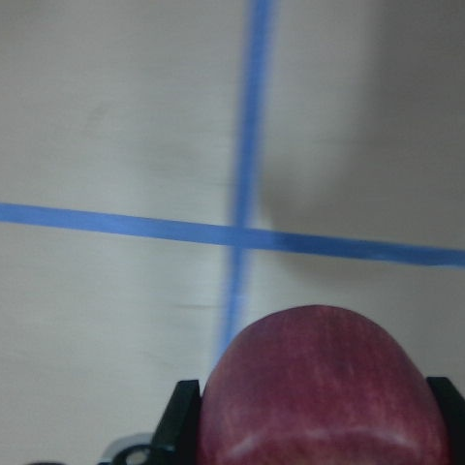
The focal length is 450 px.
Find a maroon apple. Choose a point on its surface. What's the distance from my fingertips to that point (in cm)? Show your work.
Where the fingertips would meet: at (310, 395), depth ≈ 16.0 cm
Maroon apple: at (313, 387), depth ≈ 13.4 cm
Forward = object depth − fingertip depth = 13.4 − 16.0 = -2.6 cm
Right of the fingertips ≈ -0.1 cm
Down from the fingertips ≈ -1.2 cm
Distance = √(forward² + right² + down²) = √((-2.6)² + (-0.1)² + (-1.2)²) = 2.9 cm
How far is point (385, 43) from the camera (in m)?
0.190
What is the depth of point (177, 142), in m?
0.210
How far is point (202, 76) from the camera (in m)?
0.199
